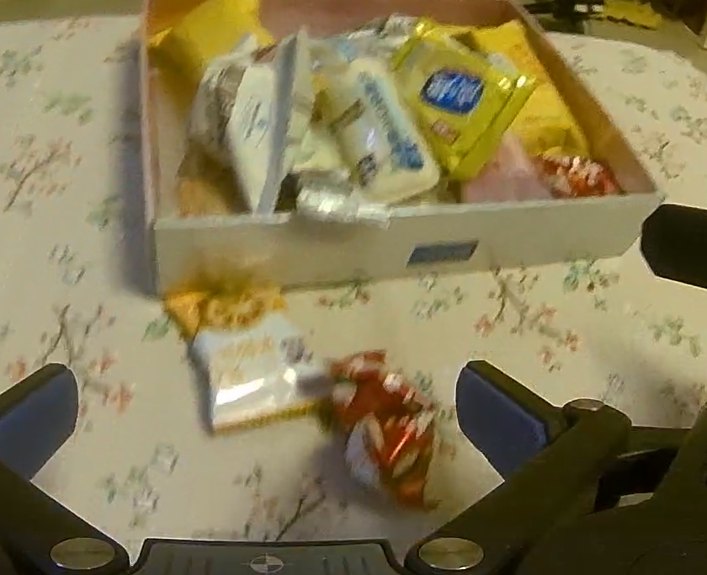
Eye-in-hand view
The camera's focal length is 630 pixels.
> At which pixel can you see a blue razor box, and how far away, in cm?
Not visible.
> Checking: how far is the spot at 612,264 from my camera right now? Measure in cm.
About 32.6 cm.
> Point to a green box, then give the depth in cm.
Not in frame.
